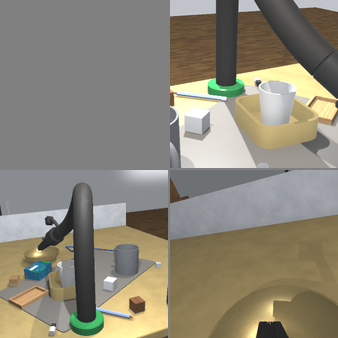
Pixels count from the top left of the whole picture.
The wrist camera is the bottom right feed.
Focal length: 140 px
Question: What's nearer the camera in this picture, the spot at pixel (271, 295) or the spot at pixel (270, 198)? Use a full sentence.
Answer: When the spot at pixel (271, 295) and the spot at pixel (270, 198) are compared by distance to the camera, the closer is the spot at pixel (271, 295).

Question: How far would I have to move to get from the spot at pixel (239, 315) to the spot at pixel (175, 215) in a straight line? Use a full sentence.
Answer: Measured in 3D, the distance from the spot at pixel (239, 315) to the spot at pixel (175, 215) is 25.0 inches.

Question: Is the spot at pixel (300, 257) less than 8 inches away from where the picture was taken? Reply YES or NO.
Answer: NO

